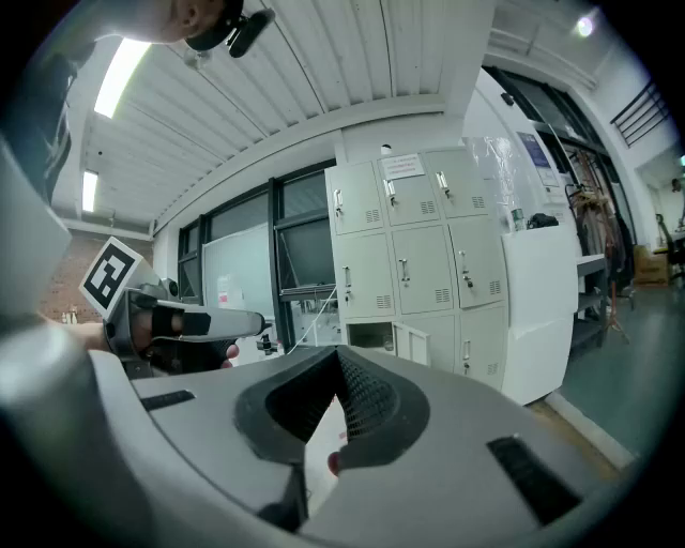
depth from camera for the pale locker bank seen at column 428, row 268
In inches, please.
29.0
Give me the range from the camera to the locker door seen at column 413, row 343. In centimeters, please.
61.2
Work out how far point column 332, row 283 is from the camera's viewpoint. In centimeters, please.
176.7
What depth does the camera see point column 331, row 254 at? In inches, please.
69.7
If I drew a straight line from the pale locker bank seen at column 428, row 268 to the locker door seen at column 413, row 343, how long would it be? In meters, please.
0.365
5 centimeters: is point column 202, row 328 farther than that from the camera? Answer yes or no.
Yes
